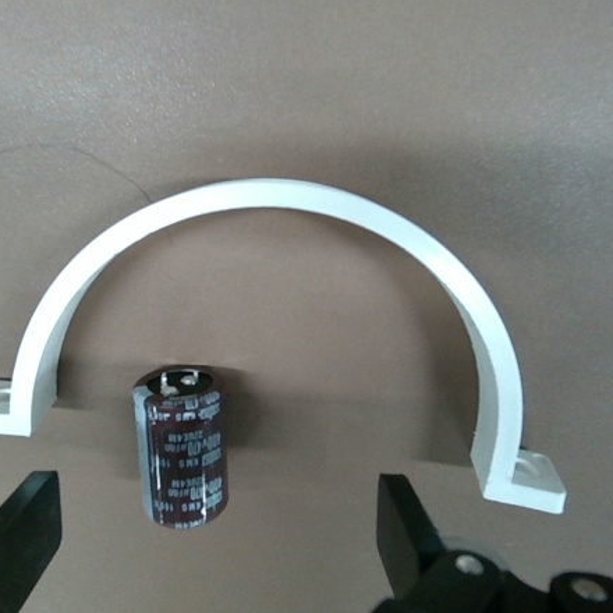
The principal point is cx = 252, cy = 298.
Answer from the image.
**Estimate the camera-relative 3D coordinates of the white curved clamp. Units: cm. Axes: x right, y down, z forward.**
(8.5, 5.8, 17.3)

**From the gripper camera's point of view, where exactly is the capacitor? Please answer with x, y, z in cm using the axes x right, y down, z forward.**
(-2.3, 3.2, 16.7)

